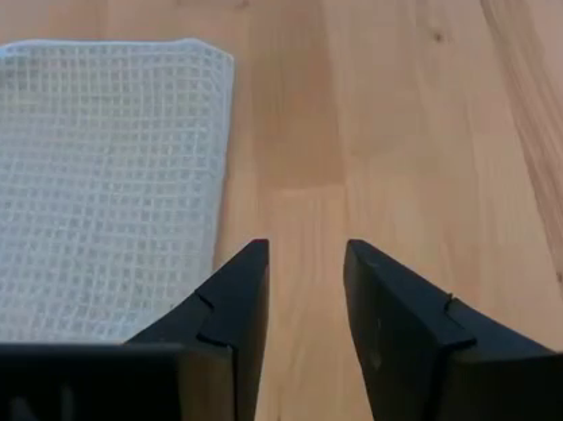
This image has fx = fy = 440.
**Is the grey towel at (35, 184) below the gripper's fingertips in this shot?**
No

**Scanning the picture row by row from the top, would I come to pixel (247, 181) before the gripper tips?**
Yes

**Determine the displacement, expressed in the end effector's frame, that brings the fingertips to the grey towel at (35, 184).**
14.4 centimeters to the left, 2.8 centimeters down and 13.8 centimeters forward

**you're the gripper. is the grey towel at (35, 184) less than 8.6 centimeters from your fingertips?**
No

